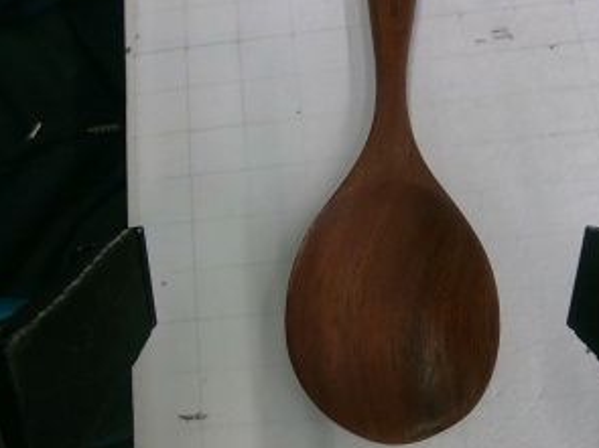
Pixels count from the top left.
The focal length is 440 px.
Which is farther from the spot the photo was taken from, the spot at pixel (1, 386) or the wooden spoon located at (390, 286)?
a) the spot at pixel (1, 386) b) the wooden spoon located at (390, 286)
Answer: b) the wooden spoon located at (390, 286)
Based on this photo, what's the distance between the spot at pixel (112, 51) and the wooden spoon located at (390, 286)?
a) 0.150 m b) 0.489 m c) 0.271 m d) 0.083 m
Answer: c) 0.271 m
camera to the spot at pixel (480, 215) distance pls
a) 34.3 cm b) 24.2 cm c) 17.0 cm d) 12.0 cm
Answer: c) 17.0 cm
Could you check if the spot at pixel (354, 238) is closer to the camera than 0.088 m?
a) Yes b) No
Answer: b) No
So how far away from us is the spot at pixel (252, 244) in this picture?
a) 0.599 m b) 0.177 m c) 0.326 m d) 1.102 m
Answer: b) 0.177 m
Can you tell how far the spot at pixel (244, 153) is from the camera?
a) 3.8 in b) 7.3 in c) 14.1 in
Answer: b) 7.3 in
